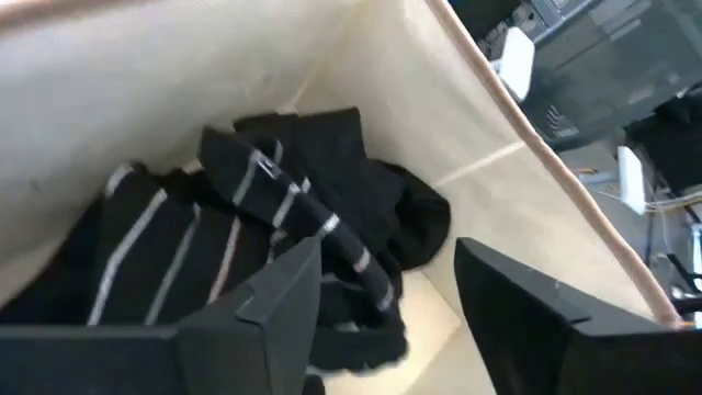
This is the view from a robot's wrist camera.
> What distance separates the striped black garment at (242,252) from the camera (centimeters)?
16.6 cm
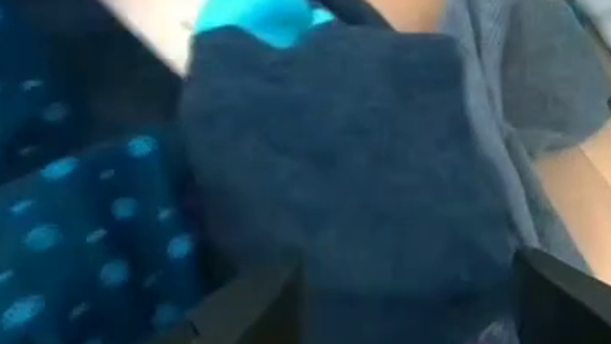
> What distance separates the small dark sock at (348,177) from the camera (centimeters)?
14.1 cm
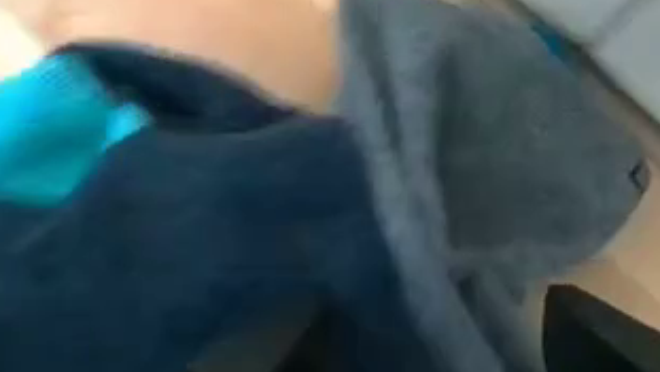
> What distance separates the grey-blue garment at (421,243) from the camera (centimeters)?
11.8 cm
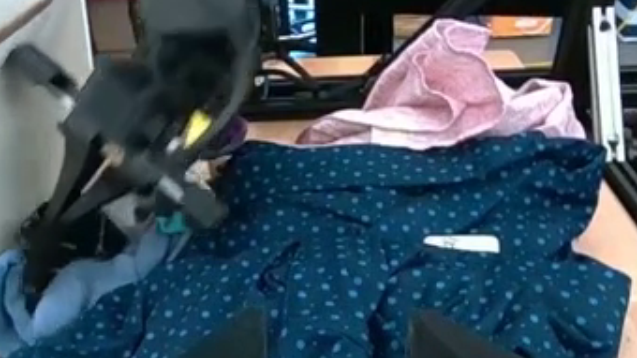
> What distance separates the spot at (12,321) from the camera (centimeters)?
39.7 cm
